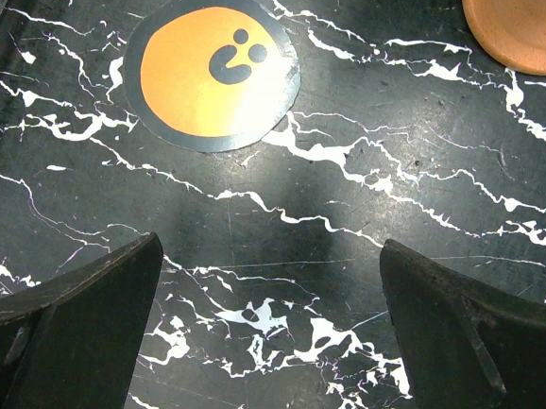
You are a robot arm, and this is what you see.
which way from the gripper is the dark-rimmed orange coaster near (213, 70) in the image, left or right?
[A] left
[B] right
[A] left
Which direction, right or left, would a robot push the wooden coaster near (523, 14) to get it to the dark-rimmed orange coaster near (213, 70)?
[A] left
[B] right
[A] left
